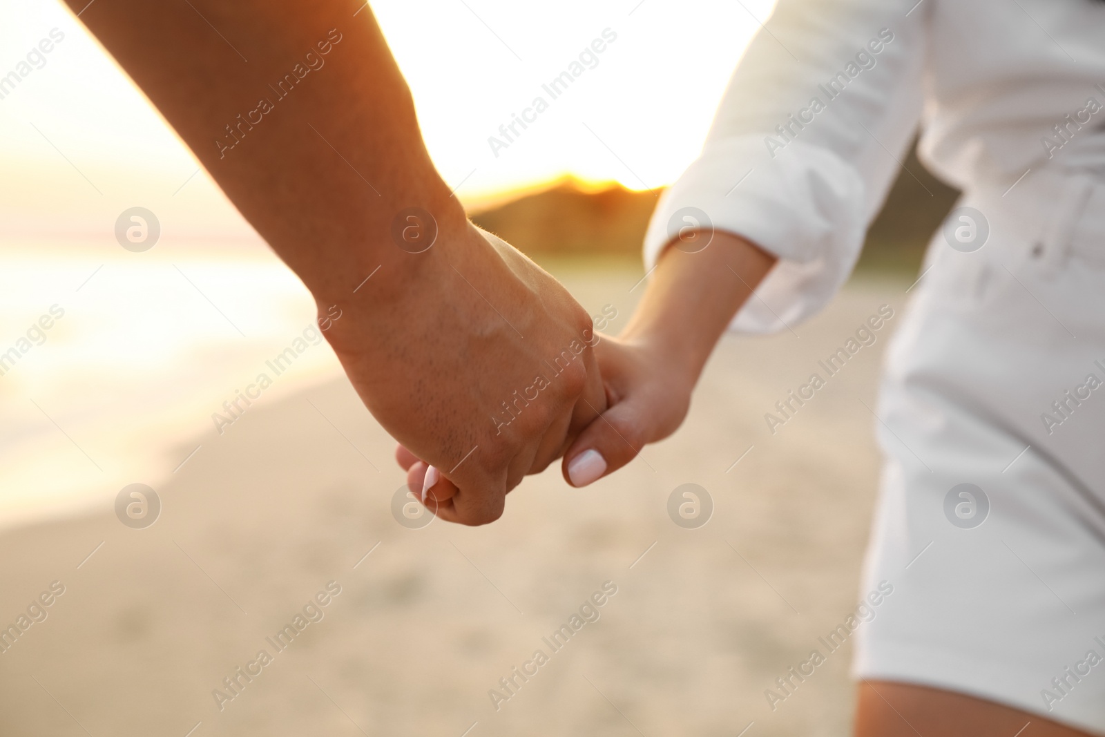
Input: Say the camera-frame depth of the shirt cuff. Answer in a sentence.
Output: The shirt cuff sits about 57.0 centimetres away.
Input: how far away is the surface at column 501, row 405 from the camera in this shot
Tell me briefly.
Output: Close to 44.6 centimetres.
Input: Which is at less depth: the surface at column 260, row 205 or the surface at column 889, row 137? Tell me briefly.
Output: The surface at column 260, row 205, I think.
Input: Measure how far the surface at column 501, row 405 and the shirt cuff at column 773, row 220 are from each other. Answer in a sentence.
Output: The distance is about 22.7 centimetres.
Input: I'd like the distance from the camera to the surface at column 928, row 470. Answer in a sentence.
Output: It's 58.1 centimetres away.
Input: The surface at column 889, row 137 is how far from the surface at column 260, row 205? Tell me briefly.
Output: Best guess: 42.5 centimetres.
